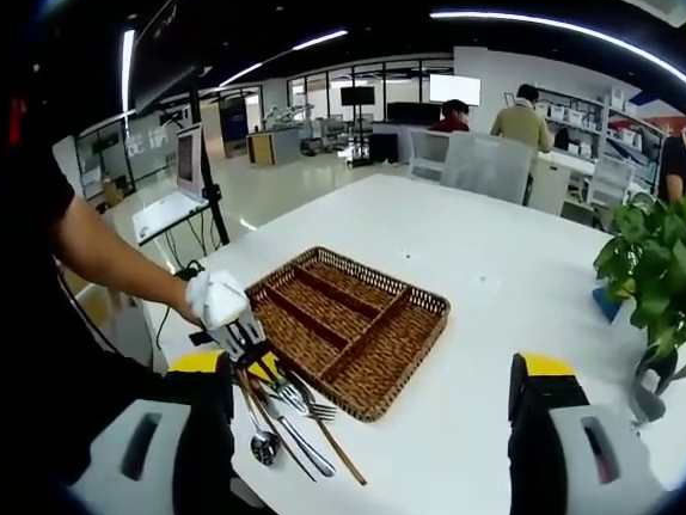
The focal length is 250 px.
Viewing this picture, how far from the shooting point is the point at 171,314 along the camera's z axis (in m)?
0.512

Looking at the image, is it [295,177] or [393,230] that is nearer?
[393,230]

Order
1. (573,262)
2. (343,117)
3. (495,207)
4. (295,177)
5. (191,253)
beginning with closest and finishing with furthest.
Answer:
1. (573,262)
2. (495,207)
3. (191,253)
4. (295,177)
5. (343,117)

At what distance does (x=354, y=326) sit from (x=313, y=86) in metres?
7.006

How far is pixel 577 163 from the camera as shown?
6.324 ft

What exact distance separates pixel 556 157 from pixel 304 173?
4089mm

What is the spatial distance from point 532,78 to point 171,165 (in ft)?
28.321

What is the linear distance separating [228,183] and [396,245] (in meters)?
4.816

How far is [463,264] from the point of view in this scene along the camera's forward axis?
58.8cm

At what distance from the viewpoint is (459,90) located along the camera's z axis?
7.675 feet

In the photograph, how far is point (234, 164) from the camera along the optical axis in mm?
6054

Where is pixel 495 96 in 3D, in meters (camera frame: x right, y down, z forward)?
(3.163, -3.426, 3.806)

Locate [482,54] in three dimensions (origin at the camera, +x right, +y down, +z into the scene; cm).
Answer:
(286.2, -434.9, 343.6)

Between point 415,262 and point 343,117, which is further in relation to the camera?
point 343,117

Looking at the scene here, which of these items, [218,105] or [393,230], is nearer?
[393,230]

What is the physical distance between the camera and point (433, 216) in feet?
2.684

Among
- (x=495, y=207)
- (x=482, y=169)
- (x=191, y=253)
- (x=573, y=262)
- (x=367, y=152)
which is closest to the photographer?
(x=573, y=262)

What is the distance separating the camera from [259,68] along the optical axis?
520.2 centimetres

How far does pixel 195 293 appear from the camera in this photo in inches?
11.03

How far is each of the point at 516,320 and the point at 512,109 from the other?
220.9 cm

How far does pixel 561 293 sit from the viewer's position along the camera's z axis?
1.445ft

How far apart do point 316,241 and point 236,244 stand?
27.2 centimetres

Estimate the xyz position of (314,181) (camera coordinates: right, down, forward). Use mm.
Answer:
(-480, -1262, 4040)
